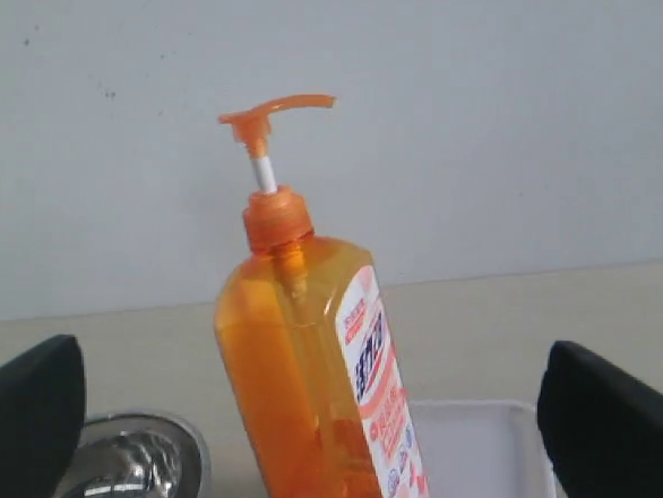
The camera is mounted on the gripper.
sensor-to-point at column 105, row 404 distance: 63.9 centimetres
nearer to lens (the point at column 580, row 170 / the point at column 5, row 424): the point at column 5, row 424
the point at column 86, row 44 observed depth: 67.2 centimetres
